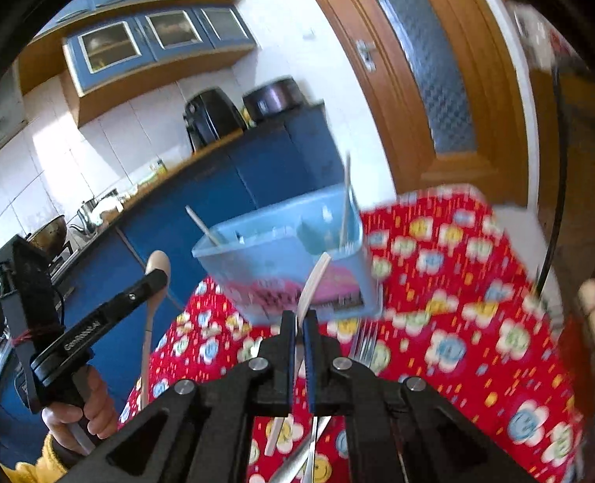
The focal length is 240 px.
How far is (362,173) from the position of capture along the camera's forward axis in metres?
1.453

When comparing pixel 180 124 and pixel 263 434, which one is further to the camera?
pixel 180 124

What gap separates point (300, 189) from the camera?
1.139 m

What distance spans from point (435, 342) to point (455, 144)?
1244mm

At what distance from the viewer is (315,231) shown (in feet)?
0.894

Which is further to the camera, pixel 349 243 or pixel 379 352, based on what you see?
pixel 349 243

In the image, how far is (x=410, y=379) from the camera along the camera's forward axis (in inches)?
2.51

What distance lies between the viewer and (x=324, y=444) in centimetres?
15.1

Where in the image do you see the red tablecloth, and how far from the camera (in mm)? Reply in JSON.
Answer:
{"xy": [472, 337], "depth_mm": 166}

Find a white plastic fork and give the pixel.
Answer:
(314, 282)

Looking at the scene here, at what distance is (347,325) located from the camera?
0.246 m

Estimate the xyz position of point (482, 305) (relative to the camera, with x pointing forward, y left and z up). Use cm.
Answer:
(18.3, -18.7, -6.1)

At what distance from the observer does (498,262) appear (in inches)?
8.60

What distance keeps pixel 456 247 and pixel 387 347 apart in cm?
17.6

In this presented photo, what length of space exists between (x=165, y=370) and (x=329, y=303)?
28.9 centimetres

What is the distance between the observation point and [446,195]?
363 millimetres

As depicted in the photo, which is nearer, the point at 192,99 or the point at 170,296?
the point at 170,296

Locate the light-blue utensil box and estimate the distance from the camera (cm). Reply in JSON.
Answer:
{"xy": [281, 255], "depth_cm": 22.2}

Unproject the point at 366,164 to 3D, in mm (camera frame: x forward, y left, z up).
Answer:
(1398, -425, 481)

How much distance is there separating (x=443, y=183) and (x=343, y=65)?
0.869 metres
